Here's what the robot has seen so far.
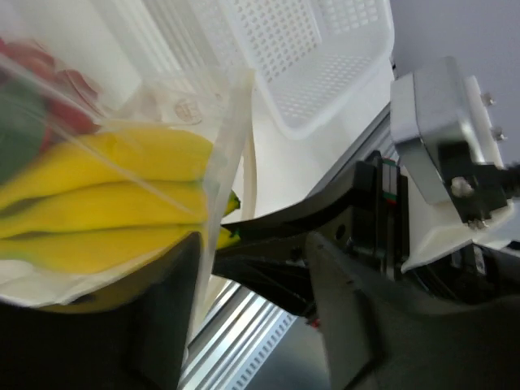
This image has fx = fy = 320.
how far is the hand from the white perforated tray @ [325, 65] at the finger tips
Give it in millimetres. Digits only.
385
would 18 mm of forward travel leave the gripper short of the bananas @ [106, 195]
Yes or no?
yes
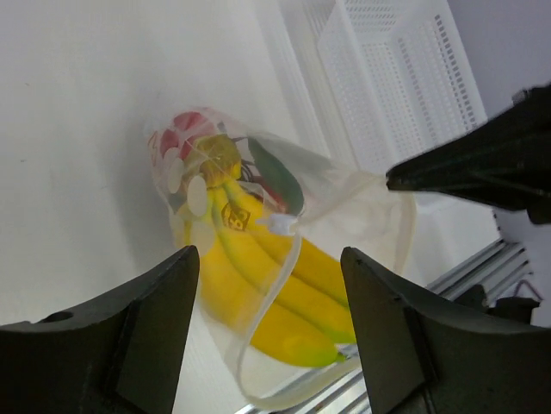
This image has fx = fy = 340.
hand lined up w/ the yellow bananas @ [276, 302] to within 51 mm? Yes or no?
no
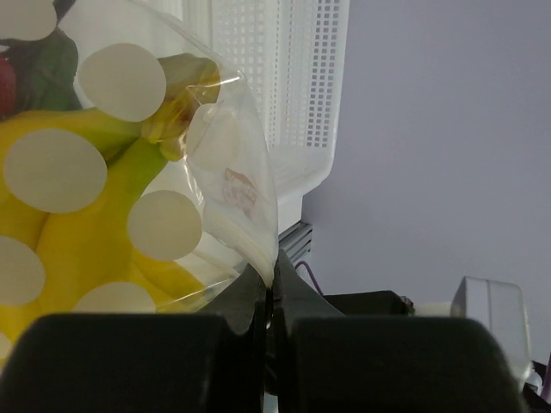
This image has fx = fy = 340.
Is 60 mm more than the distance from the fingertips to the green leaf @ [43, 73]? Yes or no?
no
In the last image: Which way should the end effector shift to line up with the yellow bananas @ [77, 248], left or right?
left
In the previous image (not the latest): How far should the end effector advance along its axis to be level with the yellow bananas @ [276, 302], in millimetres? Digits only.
26
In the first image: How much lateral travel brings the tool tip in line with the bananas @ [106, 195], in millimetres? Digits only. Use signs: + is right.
-92
